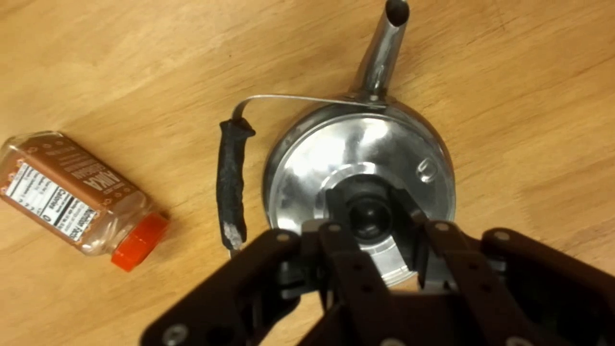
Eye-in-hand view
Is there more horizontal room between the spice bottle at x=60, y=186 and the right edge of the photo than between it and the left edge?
Yes
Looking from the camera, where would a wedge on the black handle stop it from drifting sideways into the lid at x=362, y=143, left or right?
Right
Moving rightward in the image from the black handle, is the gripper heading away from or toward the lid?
Toward
